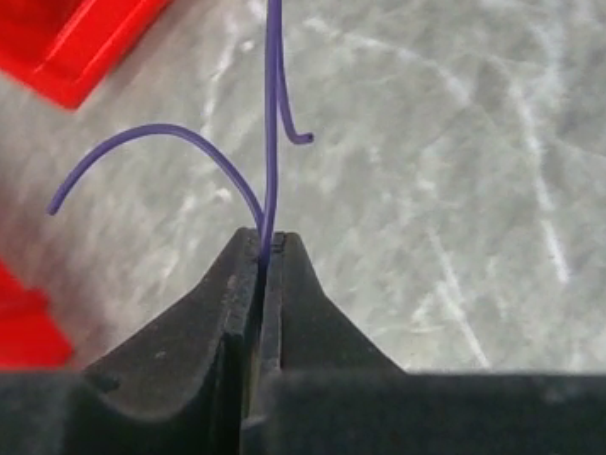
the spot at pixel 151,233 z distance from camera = 14.5 inches
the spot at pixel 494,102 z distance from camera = 11.9 inches
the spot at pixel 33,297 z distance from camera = 14.9 inches
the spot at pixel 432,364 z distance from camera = 12.5 inches
